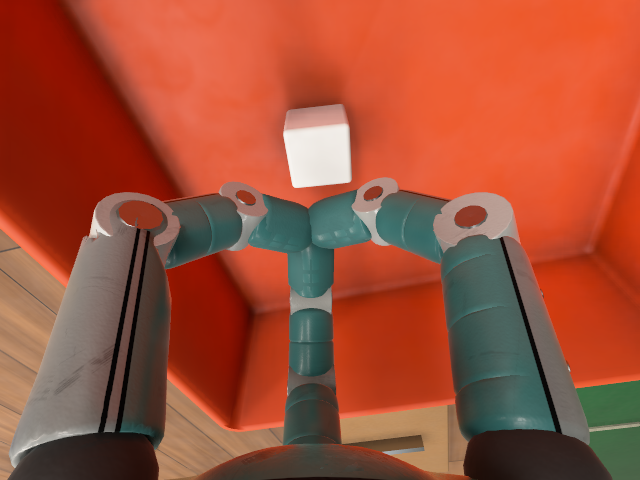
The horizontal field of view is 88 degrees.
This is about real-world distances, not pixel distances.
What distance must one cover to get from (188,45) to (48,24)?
0.225 ft

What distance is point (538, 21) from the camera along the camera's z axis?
0.643 ft

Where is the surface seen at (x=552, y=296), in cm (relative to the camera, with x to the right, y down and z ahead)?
(20.3, 4.9, 28.9)

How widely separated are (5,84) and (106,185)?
0.199 ft

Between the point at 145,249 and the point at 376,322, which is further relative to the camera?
the point at 376,322

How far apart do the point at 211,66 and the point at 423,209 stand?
183mm

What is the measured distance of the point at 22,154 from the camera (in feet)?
0.478

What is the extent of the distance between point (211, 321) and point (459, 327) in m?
0.248

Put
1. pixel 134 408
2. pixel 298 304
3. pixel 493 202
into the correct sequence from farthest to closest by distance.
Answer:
pixel 298 304 → pixel 493 202 → pixel 134 408

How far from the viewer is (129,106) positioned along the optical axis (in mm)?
221

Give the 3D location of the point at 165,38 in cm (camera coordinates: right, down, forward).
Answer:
(-9.2, -12.0, 19.7)

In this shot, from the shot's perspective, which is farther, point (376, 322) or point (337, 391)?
point (376, 322)

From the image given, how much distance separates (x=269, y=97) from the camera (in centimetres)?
22.0

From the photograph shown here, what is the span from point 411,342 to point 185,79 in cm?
26.6

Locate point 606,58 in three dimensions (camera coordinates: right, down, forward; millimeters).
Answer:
(182, -115, 210)

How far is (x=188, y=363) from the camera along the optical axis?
23.3 cm

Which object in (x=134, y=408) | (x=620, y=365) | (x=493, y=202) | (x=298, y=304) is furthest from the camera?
(x=620, y=365)

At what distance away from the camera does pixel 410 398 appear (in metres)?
0.255

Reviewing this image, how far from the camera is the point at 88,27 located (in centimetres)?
19.3

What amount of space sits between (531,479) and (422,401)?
233 mm

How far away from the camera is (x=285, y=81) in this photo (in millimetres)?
214

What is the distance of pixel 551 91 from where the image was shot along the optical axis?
0.727 feet
